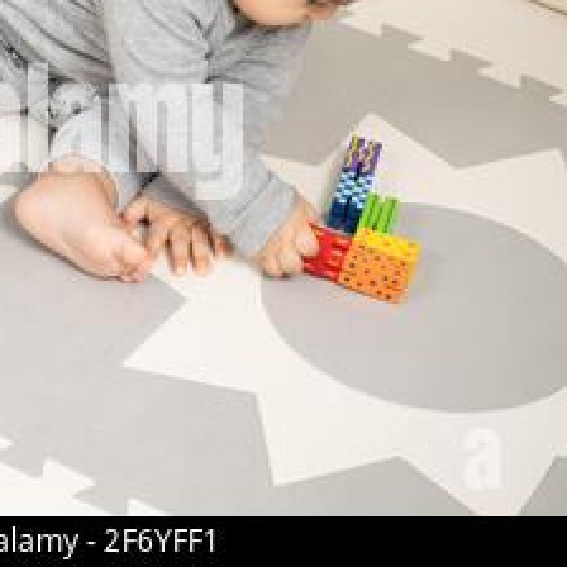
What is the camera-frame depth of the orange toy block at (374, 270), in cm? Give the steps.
Opposite edges: (346, 252), (412, 276)
Real size across the view: about 4.6 cm
Apparent size = sqrt((412 - 346)^2 + (276 - 252)^2) = 70 px
Focal length: about 1660 px
Distance from the camera = focal length * real size / apparent size = 1660 * 4.6 / 70 = 109.1 cm
